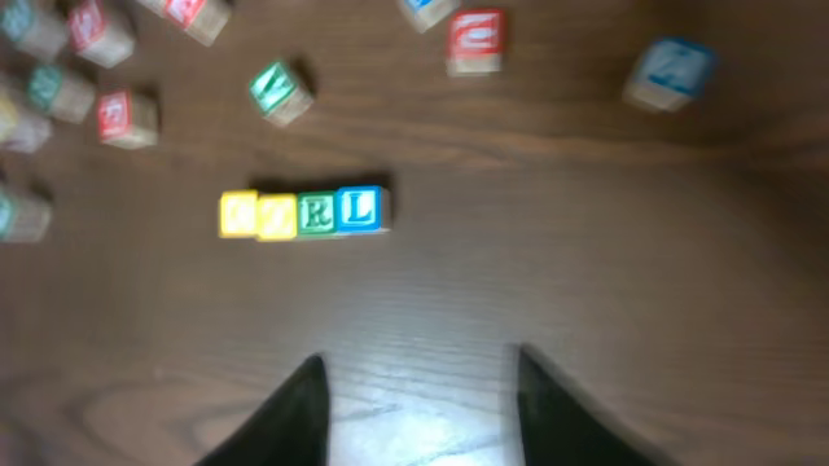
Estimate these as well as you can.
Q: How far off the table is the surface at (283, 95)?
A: 30 millimetres.
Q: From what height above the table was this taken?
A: 306 millimetres.
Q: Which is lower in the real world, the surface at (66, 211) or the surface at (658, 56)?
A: The surface at (66, 211).
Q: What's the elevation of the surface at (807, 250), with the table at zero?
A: 0 millimetres.
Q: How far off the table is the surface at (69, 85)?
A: 23 millimetres.
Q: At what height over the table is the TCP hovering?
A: 212 millimetres.
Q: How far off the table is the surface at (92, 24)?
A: 31 millimetres.
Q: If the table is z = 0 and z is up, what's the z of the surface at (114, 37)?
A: 21 millimetres.
